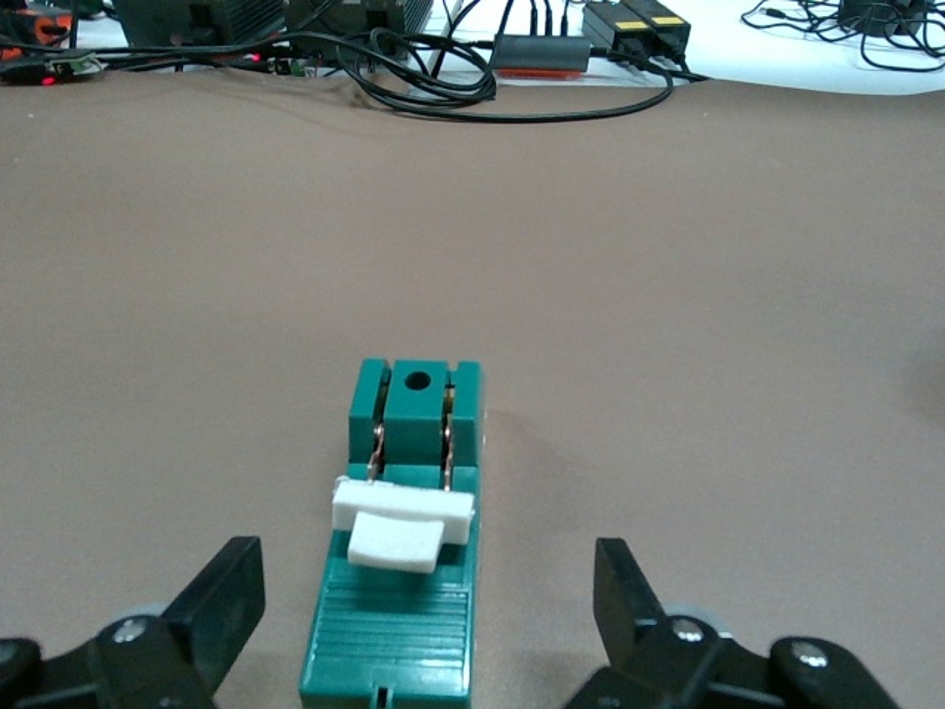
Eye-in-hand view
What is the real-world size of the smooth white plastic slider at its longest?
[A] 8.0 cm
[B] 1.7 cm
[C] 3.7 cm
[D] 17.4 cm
[C] 3.7 cm
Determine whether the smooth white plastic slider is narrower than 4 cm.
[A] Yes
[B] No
[A] Yes
